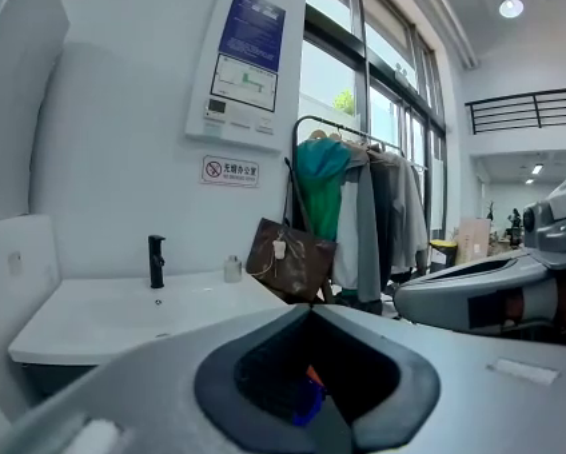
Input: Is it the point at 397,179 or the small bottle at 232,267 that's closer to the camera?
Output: the small bottle at 232,267
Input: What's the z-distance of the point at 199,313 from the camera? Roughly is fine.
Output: 517 millimeters
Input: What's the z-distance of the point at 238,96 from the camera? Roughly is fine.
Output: 737 millimeters
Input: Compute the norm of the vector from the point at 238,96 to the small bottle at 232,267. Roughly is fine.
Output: 687 millimeters
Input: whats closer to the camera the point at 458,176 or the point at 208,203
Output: the point at 208,203
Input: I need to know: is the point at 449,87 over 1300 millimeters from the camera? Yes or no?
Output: yes
